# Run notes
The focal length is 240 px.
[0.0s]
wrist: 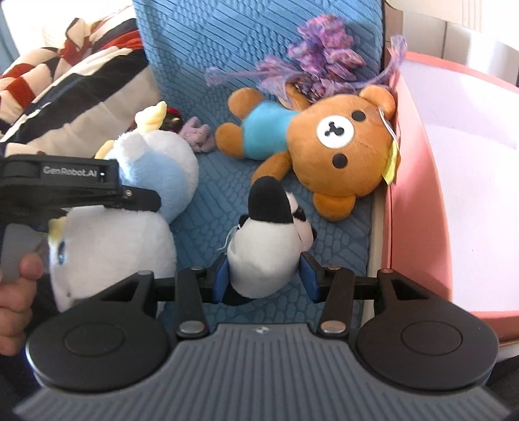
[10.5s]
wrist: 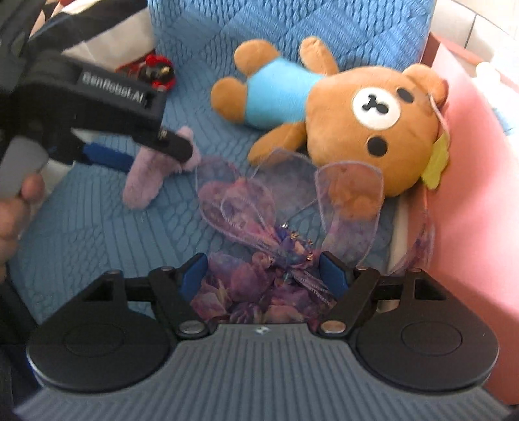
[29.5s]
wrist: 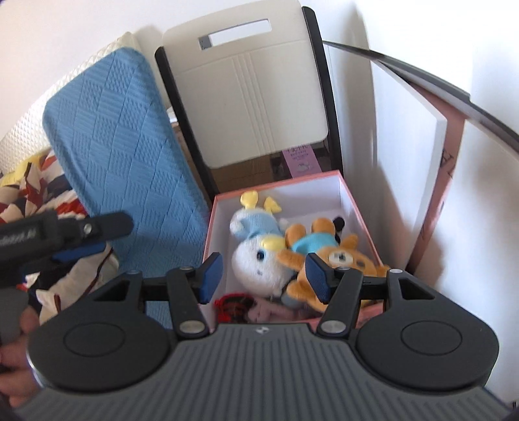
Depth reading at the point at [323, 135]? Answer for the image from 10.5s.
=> 16.4 cm
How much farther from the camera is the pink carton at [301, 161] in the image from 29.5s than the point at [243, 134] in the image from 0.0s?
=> 86.1 cm
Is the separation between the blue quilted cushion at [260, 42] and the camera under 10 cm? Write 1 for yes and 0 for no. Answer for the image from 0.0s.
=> 0
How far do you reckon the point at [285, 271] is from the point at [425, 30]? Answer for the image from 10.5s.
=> 24.4 cm
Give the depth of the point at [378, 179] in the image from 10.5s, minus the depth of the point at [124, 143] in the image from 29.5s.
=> -27.3 cm
